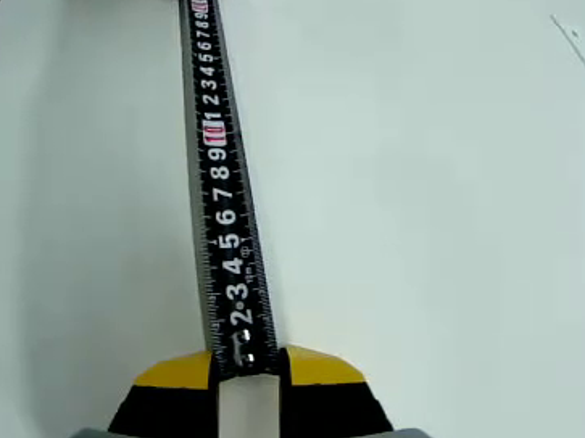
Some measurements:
the spot at pixel x=84, y=36 vs the spot at pixel x=377, y=376 nearer: the spot at pixel x=377, y=376
the spot at pixel x=514, y=369 depth from viewpoint: 13.6 centimetres
the spot at pixel x=161, y=280 depth (from camera): 13.3 centimetres
the spot at pixel x=105, y=266 camera depth: 13.1 centimetres
lens-to-spot at pixel x=128, y=382 distance: 11.8 centimetres
